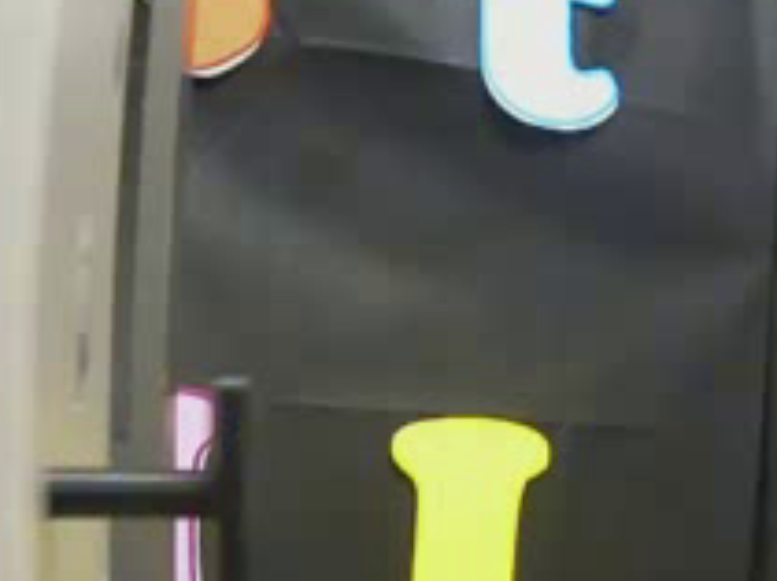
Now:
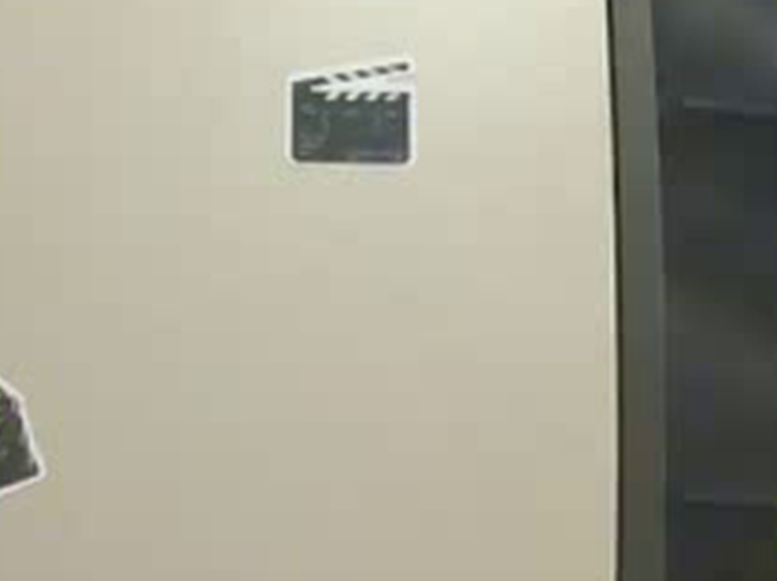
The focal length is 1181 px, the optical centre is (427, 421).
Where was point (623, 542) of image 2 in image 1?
[121, 429]
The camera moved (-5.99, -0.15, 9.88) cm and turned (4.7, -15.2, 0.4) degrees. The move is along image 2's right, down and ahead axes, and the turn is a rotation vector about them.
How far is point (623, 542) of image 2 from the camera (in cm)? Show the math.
Match in image 1: (121, 429)
Lens distortion: too large to triangulate
Estimated depth: about 37.1 cm
